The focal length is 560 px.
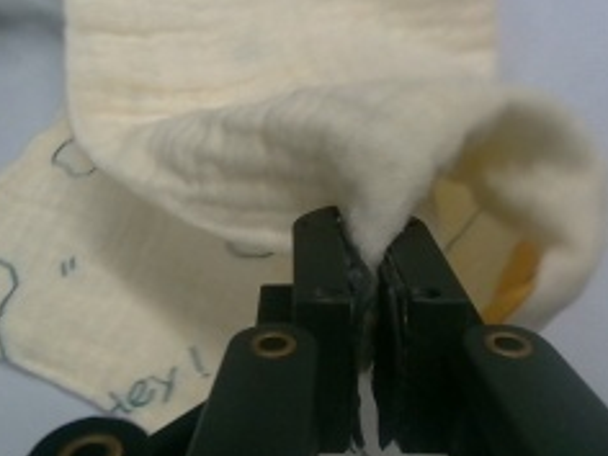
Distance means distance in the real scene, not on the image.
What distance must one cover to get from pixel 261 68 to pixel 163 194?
0.055m

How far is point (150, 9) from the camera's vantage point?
197 millimetres

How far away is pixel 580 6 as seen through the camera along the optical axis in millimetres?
210

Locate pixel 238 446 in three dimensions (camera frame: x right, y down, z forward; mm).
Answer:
(-6, 22, 55)

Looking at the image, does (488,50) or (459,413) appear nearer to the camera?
(459,413)

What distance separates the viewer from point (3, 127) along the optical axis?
0.675 feet

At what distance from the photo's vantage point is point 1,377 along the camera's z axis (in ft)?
0.514

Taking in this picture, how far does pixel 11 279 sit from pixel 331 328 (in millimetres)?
133

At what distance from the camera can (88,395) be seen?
5.95 inches

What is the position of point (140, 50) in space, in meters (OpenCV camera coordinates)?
(-0.056, -0.061, 0.190)

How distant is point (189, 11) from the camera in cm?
19.7

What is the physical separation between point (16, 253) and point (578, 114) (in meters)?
0.187

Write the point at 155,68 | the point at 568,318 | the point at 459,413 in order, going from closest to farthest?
the point at 459,413 → the point at 568,318 → the point at 155,68

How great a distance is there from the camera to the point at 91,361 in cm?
15.6

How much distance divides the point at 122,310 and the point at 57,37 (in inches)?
5.16

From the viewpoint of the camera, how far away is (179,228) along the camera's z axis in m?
0.174

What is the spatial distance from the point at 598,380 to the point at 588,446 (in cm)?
10.1

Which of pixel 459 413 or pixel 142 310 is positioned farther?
pixel 142 310

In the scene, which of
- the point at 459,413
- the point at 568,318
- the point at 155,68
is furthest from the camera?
the point at 155,68

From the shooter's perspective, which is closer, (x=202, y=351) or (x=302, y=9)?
(x=202, y=351)

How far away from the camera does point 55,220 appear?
0.598 feet

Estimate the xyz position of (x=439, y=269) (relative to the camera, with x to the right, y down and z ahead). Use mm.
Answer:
(20, 6, 84)

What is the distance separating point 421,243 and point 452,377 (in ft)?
0.084
